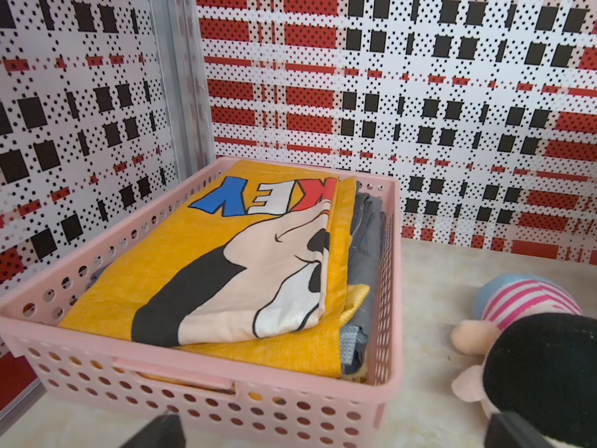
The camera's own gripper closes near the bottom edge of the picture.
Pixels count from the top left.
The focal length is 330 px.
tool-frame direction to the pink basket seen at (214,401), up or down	Down.
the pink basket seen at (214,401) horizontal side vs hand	Left.
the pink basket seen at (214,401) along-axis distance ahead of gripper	8 cm.
